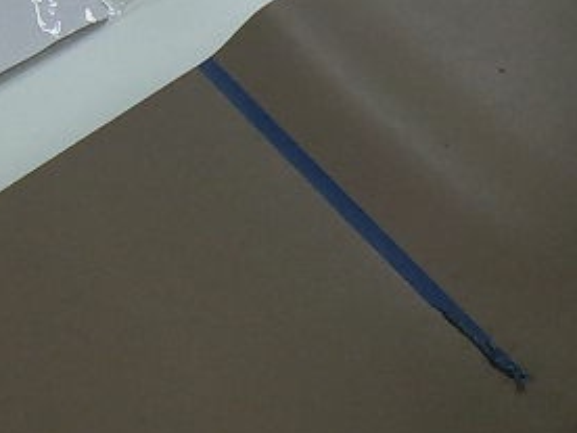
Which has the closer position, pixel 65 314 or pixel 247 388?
pixel 247 388

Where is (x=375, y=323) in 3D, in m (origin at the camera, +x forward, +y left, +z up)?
(0.466, -0.042, -0.051)

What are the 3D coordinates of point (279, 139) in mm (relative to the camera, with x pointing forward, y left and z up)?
(524, 5, 41)

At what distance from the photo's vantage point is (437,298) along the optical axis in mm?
469

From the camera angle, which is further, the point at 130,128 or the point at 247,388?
the point at 130,128

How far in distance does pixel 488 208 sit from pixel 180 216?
157mm

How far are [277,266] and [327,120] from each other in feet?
0.298

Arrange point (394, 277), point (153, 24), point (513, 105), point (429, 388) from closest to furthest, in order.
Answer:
point (429, 388) → point (394, 277) → point (513, 105) → point (153, 24)

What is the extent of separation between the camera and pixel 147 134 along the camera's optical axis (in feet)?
1.754

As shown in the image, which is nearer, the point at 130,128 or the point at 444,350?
the point at 444,350

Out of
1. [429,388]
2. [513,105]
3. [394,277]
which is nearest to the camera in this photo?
[429,388]

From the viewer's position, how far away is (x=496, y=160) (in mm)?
503

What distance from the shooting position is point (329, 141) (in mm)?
520

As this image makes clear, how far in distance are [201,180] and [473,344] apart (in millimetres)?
166

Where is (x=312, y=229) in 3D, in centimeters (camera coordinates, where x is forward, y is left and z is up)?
(49.5, -1.2, -0.6)

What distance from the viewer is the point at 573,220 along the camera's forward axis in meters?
0.481

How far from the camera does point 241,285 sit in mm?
484

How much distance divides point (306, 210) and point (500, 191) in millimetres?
101

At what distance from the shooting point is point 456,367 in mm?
450

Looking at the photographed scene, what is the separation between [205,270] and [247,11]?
0.282m

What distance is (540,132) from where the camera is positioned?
0.509 metres

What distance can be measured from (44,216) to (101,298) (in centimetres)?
5.8

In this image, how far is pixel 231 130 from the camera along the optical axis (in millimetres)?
530
